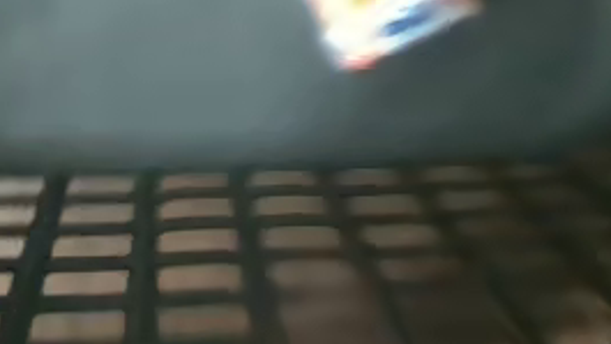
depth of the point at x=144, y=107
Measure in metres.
0.303 m.

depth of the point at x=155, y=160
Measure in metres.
0.309 m.

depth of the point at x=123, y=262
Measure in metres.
0.245 m.

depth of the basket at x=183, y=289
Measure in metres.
0.234 m.

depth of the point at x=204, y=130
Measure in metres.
0.310 m.

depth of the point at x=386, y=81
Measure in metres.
0.316 m.

